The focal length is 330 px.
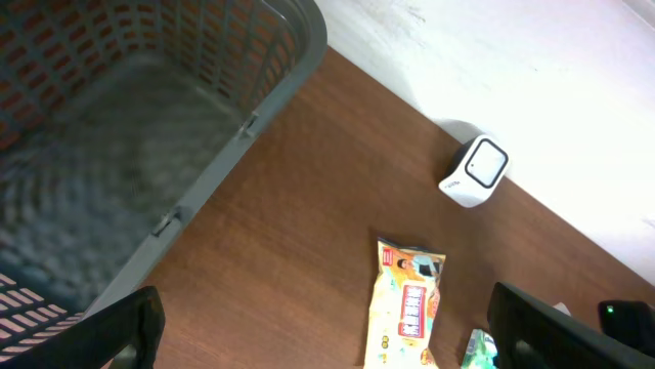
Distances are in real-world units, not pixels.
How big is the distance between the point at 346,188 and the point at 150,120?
342 mm

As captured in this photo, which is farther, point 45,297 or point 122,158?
point 122,158

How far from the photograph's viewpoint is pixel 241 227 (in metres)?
0.535

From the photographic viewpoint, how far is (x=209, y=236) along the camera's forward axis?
514 millimetres

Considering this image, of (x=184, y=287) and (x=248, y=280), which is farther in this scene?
(x=248, y=280)

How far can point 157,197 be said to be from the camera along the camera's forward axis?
47.7cm

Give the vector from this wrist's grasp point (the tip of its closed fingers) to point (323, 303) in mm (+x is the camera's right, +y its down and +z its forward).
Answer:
(-7, 160, 449)

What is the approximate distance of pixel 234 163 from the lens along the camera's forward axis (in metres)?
0.288

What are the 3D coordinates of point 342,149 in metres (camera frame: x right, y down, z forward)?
(0.026, -0.070, 0.641)

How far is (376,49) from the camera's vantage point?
2.180 feet

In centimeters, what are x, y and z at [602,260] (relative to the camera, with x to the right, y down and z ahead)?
(66.5, 18.2, 79.8)

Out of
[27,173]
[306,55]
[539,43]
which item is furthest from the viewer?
[539,43]

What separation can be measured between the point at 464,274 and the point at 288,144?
42.6 cm

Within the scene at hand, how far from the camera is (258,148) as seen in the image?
58.4 centimetres

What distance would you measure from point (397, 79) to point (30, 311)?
2.238 feet

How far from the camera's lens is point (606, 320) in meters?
0.486

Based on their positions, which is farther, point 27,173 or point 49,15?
point 27,173

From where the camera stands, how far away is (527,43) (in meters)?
0.519

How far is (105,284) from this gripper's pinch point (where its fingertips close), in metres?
0.449

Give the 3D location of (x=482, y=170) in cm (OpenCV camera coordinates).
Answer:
(30.2, -3.0, 65.1)

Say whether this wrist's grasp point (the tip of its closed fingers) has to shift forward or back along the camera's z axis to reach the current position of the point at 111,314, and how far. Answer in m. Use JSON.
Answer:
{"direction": "back", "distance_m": 0.021}

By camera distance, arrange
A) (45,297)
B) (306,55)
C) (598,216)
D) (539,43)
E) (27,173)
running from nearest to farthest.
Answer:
(306,55) → (45,297) → (27,173) → (539,43) → (598,216)

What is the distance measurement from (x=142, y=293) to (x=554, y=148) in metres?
0.757

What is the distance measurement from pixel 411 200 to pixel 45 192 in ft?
1.920

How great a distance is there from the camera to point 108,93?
494mm

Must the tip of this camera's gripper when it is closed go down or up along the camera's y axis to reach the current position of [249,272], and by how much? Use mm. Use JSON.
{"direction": "down", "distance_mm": 101}

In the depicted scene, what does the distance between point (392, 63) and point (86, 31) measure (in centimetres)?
50.8
